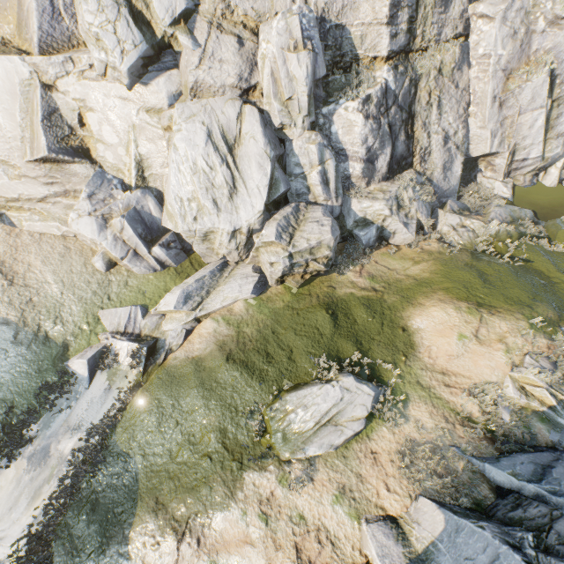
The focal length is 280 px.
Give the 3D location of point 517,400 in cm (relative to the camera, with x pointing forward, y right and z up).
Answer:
(886, 741, -372)

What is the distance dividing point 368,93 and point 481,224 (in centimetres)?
772

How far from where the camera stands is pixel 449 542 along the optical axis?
666 cm

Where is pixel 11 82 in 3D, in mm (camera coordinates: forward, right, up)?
(11883, -11419, 8411)

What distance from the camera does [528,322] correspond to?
32.7ft

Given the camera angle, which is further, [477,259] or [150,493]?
[477,259]

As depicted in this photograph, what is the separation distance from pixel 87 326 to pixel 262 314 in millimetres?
7649

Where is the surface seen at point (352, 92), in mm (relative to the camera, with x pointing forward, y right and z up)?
(12320, 3099, 8258)

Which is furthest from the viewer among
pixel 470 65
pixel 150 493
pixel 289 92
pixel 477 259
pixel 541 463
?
pixel 470 65

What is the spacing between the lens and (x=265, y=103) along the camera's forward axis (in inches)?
476

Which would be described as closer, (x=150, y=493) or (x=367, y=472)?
(x=367, y=472)

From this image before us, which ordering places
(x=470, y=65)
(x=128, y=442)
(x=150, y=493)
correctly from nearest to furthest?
(x=150, y=493), (x=128, y=442), (x=470, y=65)

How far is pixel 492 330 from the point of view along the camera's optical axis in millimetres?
10156

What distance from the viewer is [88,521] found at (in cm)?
891

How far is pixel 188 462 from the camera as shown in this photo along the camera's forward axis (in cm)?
933

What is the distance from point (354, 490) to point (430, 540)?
6.56ft

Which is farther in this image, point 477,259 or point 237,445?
point 477,259

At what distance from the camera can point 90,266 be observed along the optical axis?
13328 millimetres

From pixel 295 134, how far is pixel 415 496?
13508 mm

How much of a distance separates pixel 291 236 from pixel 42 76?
1250 cm

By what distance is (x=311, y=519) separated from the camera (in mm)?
7918

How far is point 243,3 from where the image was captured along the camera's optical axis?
11.2m

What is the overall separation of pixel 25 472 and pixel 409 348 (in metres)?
14.5
